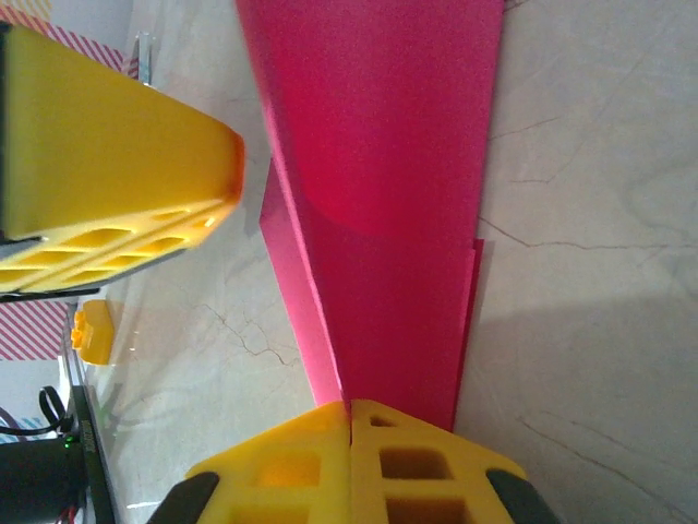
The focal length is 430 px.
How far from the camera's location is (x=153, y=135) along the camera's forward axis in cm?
7.7

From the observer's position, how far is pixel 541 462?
2.86 inches

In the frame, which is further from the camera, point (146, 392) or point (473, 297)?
point (146, 392)

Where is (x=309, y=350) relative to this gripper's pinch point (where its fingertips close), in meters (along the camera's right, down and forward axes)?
(-0.012, -0.009, 0.034)

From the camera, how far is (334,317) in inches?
3.94

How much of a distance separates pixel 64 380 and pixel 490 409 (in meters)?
0.58

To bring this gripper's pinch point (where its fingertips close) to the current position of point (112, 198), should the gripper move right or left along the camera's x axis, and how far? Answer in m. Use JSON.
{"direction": "left", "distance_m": 0.042}

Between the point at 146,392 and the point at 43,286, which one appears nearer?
the point at 43,286

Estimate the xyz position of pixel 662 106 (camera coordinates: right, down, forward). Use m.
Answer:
(0.049, -0.024, 0.066)

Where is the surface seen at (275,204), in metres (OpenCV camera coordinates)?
(-0.025, -0.021, 0.155)

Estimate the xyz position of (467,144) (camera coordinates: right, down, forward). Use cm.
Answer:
(2.6, -2.5, 8.9)

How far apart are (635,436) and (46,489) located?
0.39m

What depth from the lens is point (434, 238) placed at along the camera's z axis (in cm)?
9.0

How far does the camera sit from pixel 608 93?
0.237 feet

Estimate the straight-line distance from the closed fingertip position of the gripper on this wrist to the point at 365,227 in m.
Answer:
0.04

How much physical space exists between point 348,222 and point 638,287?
59 mm

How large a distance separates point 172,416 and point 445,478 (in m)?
0.19

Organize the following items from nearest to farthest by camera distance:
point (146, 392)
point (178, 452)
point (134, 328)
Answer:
point (178, 452) < point (146, 392) < point (134, 328)

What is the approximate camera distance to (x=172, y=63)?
31.3 centimetres

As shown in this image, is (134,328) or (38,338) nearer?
(134,328)

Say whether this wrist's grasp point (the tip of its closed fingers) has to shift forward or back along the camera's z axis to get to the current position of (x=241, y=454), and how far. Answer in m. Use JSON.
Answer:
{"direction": "back", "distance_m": 0.024}

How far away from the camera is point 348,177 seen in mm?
103

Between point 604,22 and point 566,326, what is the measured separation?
5.4 cm

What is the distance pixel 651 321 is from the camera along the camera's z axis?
0.207 ft

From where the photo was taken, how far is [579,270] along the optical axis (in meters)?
0.07

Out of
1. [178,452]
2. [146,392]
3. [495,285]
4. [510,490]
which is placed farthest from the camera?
[146,392]

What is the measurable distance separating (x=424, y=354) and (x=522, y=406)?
21 millimetres
